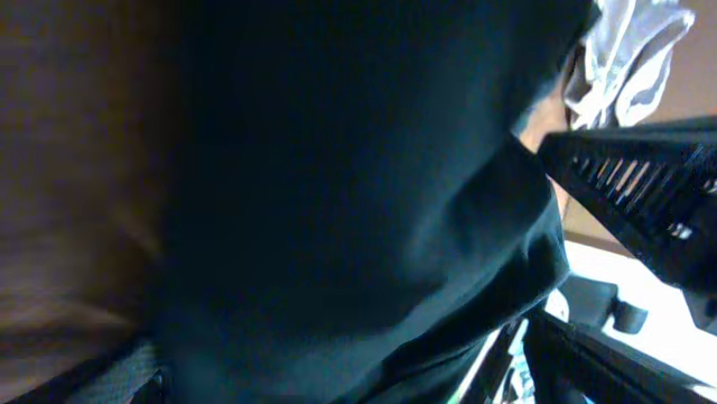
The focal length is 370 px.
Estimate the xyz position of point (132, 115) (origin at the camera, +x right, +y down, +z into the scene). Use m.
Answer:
(-0.048, -0.019, 0.077)

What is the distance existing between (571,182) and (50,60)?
7.32 inches

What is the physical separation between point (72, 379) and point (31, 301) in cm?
2.1

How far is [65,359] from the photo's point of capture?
7.9 centimetres

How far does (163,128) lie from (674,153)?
0.18 metres

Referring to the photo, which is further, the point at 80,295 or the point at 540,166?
the point at 540,166

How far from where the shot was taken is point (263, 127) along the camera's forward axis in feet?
0.32

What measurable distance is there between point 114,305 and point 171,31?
6.4 centimetres

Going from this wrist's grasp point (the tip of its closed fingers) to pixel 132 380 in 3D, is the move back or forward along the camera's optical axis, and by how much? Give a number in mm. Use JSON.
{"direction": "back", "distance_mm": 23}

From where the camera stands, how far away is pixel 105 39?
0.230 feet

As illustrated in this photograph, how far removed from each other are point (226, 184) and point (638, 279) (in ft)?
3.03

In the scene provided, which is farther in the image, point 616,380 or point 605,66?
point 605,66

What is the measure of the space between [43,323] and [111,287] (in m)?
0.01

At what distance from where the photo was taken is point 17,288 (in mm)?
69

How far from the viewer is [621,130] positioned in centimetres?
15.8

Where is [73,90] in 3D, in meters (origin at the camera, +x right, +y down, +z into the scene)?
(-0.054, -0.021, 0.068)

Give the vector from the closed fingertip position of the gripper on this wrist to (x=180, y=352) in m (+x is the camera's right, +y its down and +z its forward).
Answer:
(-0.044, 0.004, -0.004)

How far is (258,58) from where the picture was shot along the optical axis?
0.09 meters

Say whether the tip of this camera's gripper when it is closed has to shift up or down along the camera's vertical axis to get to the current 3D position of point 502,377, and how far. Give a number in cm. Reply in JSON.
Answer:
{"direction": "down", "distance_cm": 17.1}

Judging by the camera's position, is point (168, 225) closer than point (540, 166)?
Yes

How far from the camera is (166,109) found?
3.24 inches

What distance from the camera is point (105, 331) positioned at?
0.08 m

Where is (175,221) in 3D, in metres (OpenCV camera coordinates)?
(-0.046, 0.005, 0.090)

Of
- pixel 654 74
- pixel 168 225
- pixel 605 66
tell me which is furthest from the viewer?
pixel 654 74

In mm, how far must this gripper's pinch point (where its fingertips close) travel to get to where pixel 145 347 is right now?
48

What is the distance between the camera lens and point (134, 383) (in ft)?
0.24

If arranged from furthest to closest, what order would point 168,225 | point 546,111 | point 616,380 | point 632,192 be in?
point 546,111
point 632,192
point 168,225
point 616,380
